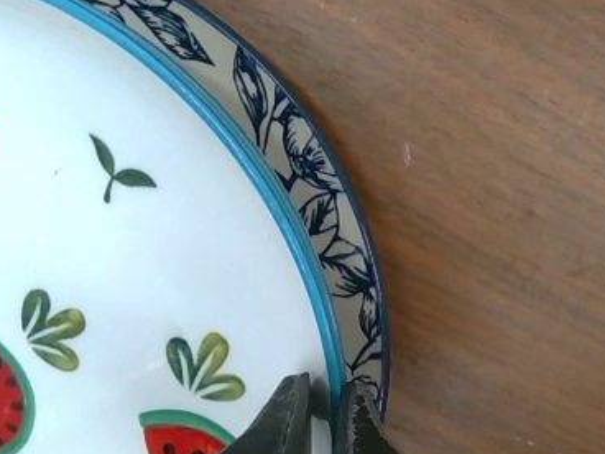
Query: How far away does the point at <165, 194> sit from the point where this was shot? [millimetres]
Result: 156 millimetres
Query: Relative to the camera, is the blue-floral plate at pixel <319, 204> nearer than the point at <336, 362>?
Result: no
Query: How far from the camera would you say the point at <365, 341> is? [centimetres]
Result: 16.8 centimetres
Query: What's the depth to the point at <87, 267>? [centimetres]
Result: 16.4 centimetres
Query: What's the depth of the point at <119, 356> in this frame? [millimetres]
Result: 167 millimetres
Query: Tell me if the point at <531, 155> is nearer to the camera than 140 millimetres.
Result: no
